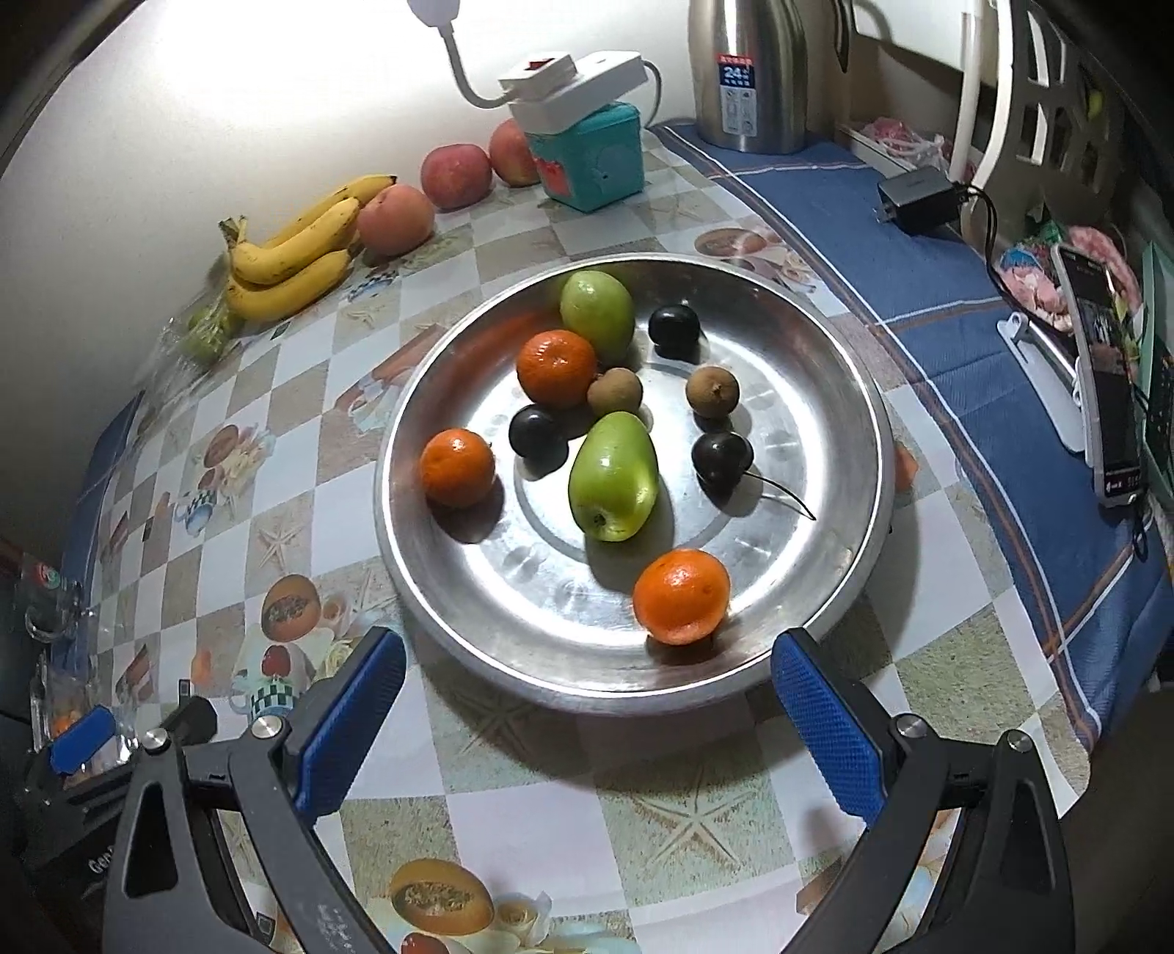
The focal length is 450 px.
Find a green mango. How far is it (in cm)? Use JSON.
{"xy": [613, 478], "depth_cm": 17.0}
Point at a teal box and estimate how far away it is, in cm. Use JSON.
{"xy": [591, 162], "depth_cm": 27.4}
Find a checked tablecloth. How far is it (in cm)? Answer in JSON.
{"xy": [514, 756], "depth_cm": 16.4}
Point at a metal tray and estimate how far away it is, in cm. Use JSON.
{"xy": [844, 382], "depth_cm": 17.8}
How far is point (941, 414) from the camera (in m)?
0.19
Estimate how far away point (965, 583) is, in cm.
15.1
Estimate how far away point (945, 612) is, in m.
0.15
